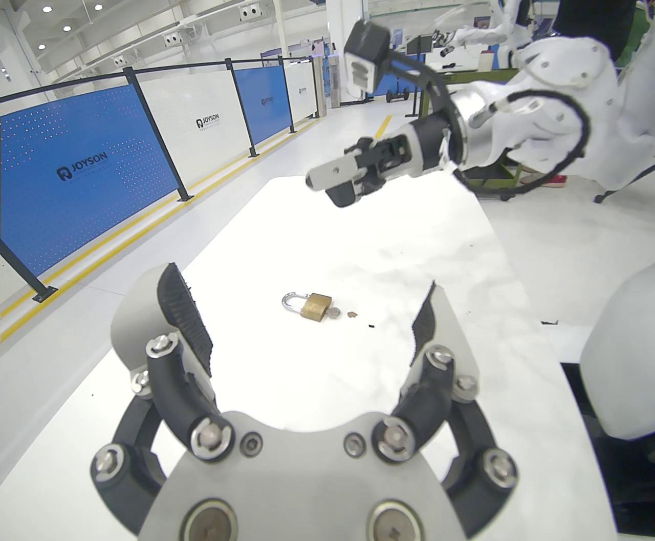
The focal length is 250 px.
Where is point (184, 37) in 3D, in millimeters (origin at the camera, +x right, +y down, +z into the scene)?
(-2270, -4284, 4102)

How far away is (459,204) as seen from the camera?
547 millimetres

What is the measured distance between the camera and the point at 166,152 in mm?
2277

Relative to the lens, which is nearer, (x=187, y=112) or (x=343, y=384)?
(x=343, y=384)

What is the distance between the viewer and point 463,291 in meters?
0.358

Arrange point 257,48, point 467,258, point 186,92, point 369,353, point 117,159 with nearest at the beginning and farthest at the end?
point 369,353 → point 467,258 → point 117,159 → point 186,92 → point 257,48

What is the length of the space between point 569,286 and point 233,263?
1.525 meters

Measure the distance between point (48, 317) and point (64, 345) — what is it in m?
0.365

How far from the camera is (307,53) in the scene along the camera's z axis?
4532 millimetres

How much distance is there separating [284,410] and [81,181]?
231.7cm

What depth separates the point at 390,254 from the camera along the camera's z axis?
44.7 centimetres

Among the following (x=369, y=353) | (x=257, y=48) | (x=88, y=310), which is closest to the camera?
(x=369, y=353)

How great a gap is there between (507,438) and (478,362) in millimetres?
80

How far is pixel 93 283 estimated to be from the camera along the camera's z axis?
1.634 meters

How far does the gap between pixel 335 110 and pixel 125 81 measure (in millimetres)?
4507

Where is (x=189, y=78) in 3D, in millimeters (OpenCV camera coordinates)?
(-1232, -1998, 2392)

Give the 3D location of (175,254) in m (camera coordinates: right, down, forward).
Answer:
(-0.993, -0.142, 1.796)

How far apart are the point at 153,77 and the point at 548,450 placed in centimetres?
327.7

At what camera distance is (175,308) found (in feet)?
0.313

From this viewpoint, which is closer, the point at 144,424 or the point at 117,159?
the point at 144,424

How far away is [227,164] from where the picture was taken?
10.319ft

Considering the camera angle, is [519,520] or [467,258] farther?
[467,258]

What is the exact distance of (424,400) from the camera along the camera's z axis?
0.071m
